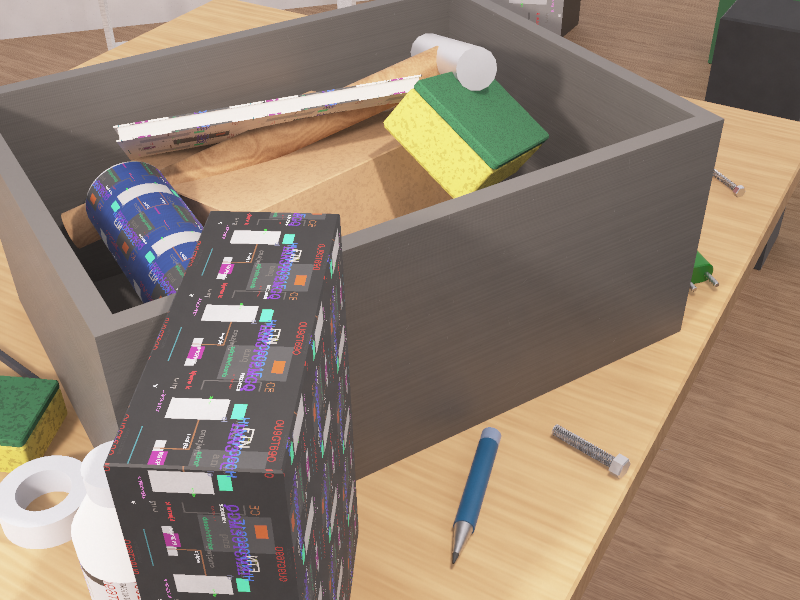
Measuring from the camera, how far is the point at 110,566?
1.443 feet

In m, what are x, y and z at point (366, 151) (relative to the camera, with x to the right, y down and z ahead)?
(-0.022, -0.097, 0.629)

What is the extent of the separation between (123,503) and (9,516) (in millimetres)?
268

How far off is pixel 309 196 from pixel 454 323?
0.12m

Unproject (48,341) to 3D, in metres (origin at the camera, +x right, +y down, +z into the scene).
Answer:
(-0.235, 0.028, 0.647)

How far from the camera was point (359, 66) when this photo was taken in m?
0.79

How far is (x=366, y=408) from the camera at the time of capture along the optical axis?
1.851ft

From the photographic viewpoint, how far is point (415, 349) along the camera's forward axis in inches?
22.05

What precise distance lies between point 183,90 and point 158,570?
0.46 m

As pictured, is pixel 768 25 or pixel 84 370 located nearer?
pixel 84 370

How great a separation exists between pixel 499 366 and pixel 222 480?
32.3 cm

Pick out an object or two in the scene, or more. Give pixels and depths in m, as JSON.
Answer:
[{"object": "bolt", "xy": [730, 184], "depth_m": 0.858}, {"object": "box", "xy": [245, 422], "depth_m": 0.326}]

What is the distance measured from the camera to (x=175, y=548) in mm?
335

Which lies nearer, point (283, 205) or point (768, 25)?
point (283, 205)

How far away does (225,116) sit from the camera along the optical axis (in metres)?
0.57

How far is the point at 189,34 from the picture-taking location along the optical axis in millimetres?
1170

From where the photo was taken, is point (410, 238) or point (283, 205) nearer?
point (410, 238)

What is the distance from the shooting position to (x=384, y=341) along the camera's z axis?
0.54 metres
